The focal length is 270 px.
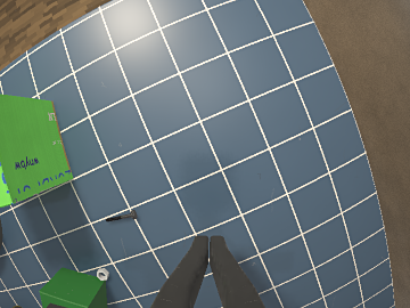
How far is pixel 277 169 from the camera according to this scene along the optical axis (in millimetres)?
197

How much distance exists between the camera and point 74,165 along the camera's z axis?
197mm

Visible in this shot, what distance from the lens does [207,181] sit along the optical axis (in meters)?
0.198

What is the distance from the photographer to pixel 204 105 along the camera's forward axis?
0.629 ft

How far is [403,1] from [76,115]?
11.83 inches

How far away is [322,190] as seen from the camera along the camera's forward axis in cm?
19.9

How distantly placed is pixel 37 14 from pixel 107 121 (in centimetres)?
124.0

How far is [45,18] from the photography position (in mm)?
971

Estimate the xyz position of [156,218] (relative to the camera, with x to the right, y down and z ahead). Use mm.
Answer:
(-38, 51, 202)

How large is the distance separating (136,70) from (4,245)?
0.724 feet

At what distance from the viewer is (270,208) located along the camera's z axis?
20.1 cm

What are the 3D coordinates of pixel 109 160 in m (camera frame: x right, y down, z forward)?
(-0.074, 0.005, 0.197)

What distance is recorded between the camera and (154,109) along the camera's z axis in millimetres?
192

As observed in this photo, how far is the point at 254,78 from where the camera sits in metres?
0.189

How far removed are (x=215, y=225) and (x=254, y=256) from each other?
0.044 meters

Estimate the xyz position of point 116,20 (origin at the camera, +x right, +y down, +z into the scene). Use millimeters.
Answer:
(-71, -104, 184)
